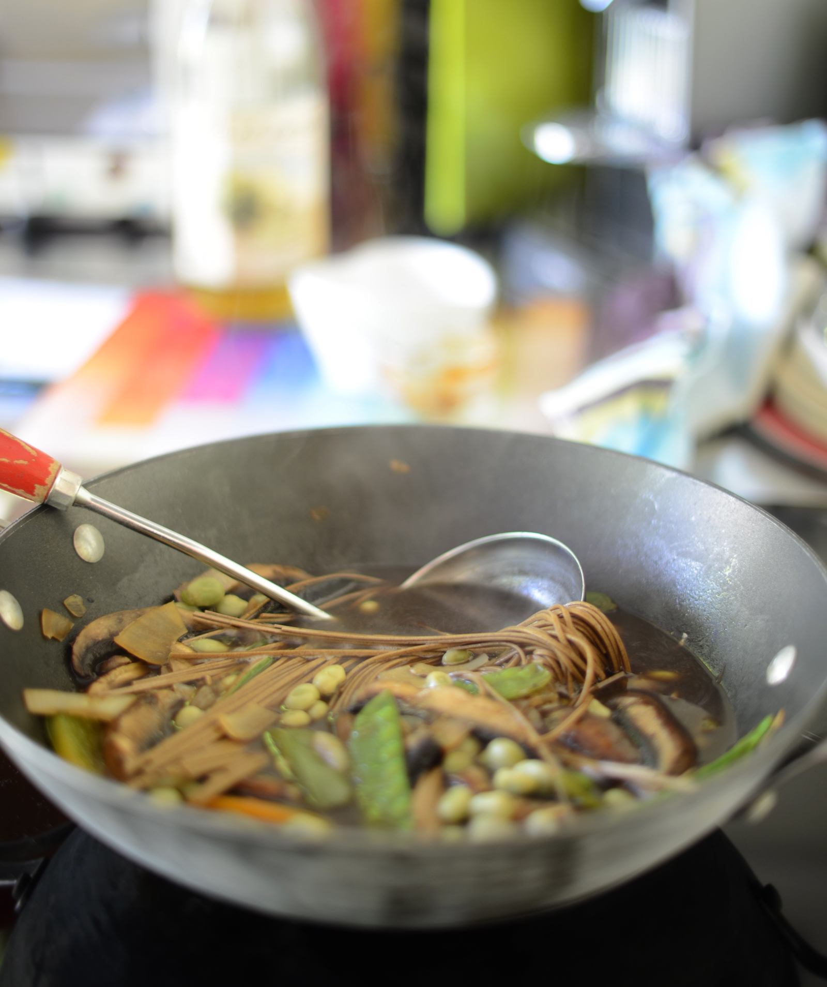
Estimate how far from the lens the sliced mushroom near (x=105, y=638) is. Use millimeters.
553 mm
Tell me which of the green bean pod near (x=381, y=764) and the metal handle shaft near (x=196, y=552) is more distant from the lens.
the metal handle shaft
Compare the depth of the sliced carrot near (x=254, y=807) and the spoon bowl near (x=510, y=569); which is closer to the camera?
the sliced carrot
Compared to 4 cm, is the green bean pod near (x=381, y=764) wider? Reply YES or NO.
NO
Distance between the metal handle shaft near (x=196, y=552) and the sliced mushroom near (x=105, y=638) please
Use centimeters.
4.7 cm
